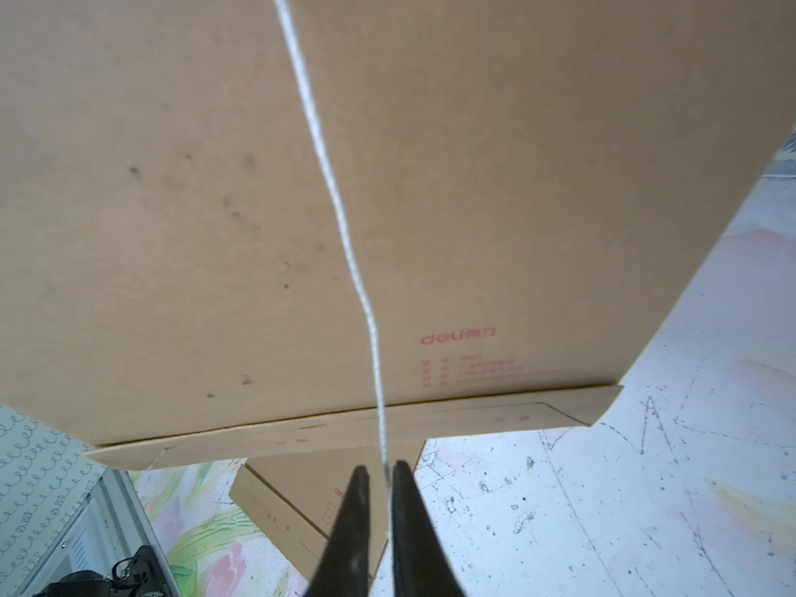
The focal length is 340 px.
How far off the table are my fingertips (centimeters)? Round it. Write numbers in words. Twenty-nine centimetres
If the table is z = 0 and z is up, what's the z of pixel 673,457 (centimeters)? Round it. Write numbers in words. Zero centimetres
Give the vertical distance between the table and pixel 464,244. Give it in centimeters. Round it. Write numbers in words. Thirty-two centimetres
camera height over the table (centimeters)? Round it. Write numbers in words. Thirty-nine centimetres
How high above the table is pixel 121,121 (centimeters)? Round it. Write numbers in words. Thirty-eight centimetres
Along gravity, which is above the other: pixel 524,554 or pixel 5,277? Pixel 5,277
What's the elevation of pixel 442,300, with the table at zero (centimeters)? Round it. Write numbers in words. Thirty-one centimetres
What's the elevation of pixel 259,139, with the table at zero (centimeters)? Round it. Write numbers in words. Thirty-six centimetres
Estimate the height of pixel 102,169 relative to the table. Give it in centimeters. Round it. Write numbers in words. Thirty-seven centimetres
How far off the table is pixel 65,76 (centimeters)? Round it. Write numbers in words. Thirty-nine centimetres
